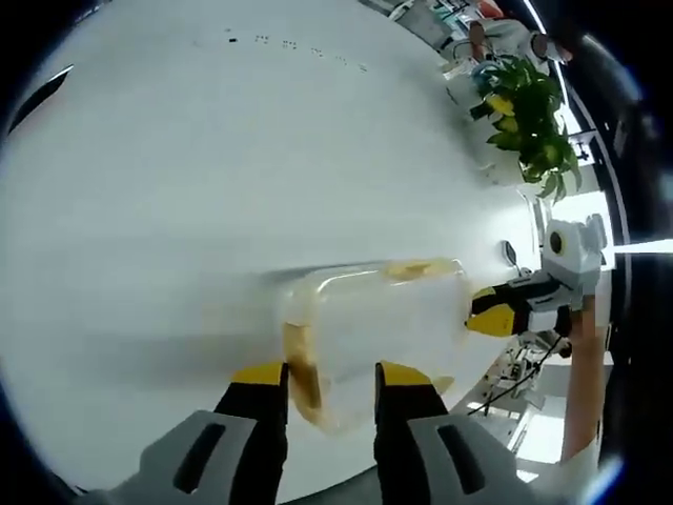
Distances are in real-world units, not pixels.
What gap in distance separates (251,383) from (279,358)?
93 millimetres

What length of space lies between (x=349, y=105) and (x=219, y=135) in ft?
0.557

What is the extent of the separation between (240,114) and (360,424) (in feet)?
1.149

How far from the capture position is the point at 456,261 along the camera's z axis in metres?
0.317

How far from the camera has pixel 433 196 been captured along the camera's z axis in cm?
30.2

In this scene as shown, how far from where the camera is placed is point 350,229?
216 millimetres

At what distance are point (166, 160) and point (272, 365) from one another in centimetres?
17.5

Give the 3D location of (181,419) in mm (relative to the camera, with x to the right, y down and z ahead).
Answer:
(-126, 133, 116)

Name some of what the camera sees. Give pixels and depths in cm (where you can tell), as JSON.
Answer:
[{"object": "white table", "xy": [210, 168], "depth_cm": 15.2}, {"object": "clear plastic food container", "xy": [367, 331]}, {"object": "leafy green plant", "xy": [531, 121]}]

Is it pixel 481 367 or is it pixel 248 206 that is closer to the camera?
pixel 248 206

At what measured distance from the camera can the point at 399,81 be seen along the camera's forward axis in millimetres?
312

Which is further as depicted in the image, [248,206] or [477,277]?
[477,277]

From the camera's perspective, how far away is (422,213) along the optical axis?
28.0 centimetres

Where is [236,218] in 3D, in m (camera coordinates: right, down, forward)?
(-0.076, -0.033, 0.162)

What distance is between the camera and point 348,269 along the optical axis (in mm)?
209

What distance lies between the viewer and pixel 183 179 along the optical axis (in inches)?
5.52

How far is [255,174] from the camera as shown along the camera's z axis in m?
0.172

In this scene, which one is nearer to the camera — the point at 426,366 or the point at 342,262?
the point at 342,262
